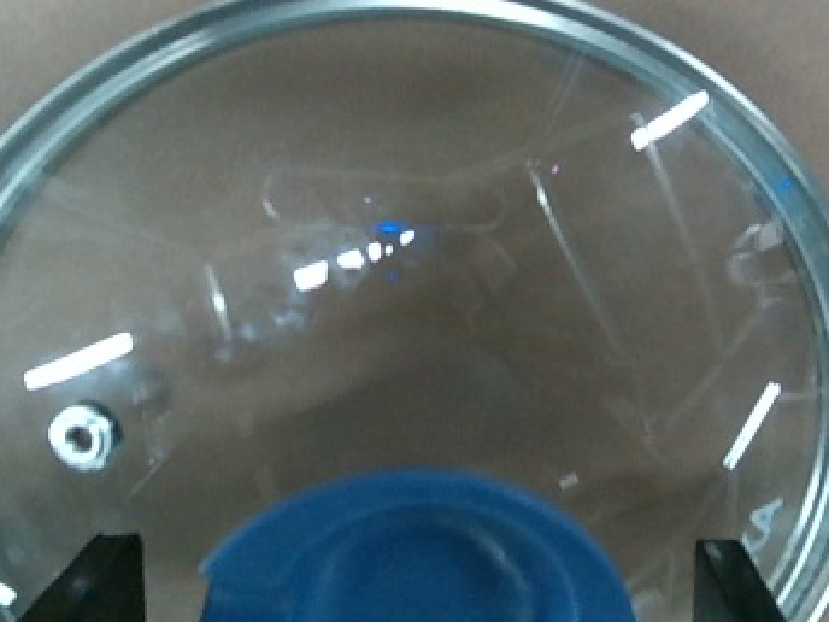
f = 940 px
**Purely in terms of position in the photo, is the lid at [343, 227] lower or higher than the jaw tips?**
higher

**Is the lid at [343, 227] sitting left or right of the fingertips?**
left

